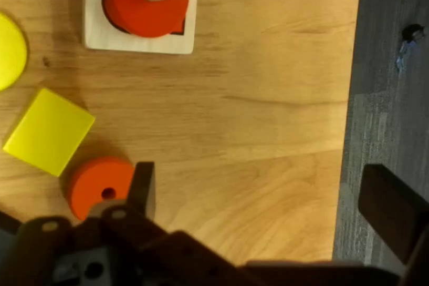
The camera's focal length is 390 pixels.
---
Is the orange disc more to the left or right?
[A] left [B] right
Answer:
A
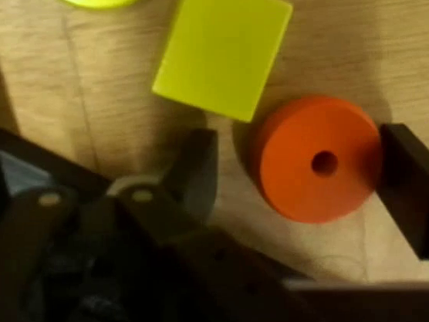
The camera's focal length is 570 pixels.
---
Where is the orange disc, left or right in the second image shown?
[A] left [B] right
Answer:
B
